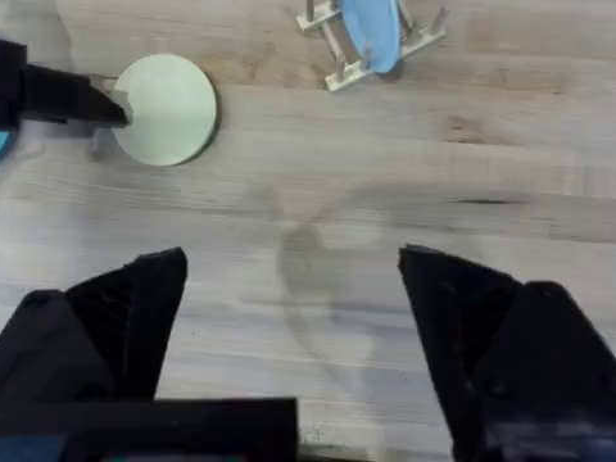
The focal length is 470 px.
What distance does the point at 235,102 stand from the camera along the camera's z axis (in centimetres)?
48.4

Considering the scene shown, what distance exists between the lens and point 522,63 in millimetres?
480

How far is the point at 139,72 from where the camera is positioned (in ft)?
1.587

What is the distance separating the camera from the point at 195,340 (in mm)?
493

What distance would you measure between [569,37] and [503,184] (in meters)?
0.160

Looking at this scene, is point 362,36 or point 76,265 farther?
point 76,265

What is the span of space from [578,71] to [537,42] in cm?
5.0

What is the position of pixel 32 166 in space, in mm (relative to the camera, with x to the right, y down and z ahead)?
(-294, -69, 489)

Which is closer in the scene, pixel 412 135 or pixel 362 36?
pixel 362 36

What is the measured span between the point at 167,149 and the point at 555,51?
0.407m

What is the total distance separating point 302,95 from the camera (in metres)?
0.483

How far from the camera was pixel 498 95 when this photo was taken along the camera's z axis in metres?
0.481

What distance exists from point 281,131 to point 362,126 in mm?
83

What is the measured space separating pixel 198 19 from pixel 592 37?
0.400 meters

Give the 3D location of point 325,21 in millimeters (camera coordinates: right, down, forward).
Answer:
(17, -213, 473)

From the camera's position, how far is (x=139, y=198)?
0.488 m

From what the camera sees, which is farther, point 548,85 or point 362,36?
point 548,85

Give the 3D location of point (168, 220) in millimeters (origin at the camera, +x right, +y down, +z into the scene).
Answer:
(-147, -11, 489)

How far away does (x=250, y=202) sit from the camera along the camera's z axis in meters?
0.487

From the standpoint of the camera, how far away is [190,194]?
488mm

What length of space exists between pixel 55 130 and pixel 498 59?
18.32 inches
